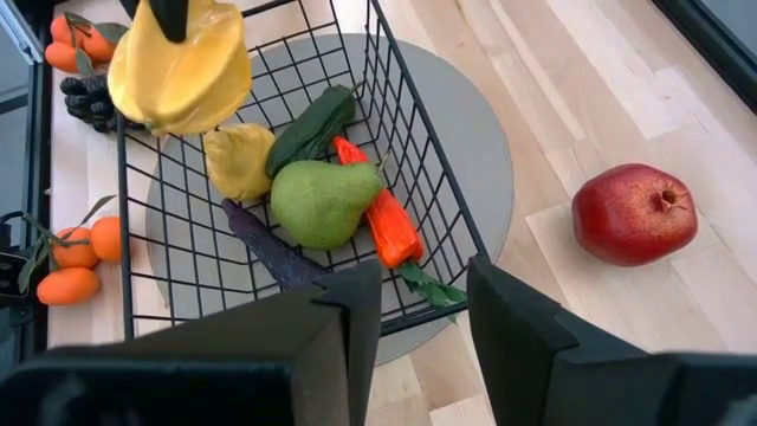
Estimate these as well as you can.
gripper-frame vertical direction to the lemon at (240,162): down
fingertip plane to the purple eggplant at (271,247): 20.8 centimetres
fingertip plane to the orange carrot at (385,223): 20.2 centimetres
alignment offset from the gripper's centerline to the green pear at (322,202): left by 5.5 centimetres, down by 4.4 centimetres
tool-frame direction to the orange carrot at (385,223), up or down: down
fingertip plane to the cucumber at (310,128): 27.1 centimetres
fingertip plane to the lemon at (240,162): 23.1 centimetres
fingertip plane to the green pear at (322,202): 18.5 centimetres
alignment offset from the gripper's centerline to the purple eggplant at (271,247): left by 10.6 centimetres, down by 9.5 centimetres
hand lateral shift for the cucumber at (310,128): left by 7.6 centimetres
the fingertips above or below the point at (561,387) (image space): above
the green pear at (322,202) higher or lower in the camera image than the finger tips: higher
